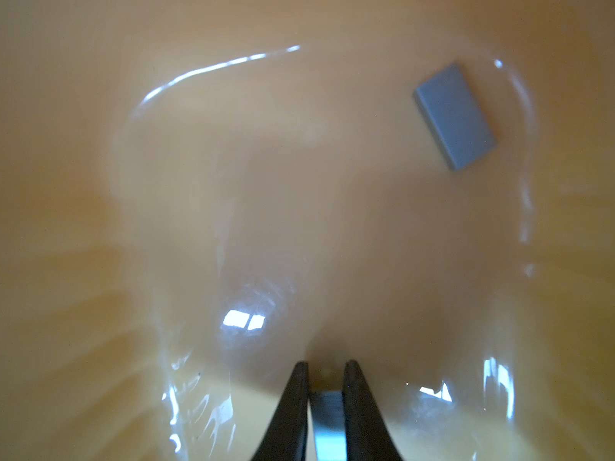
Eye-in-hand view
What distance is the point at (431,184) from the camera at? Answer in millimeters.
~77mm

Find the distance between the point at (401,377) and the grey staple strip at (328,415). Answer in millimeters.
~29mm

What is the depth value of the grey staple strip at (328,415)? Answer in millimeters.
~93mm

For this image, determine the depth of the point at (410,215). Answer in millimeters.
~80mm

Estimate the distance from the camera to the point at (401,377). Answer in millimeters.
~88mm

